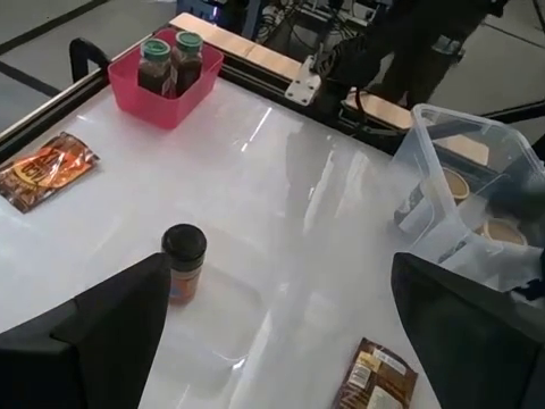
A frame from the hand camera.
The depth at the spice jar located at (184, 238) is 14.3 inches.
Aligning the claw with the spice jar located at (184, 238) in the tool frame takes 3.0 inches to the left and 3.8 inches down.
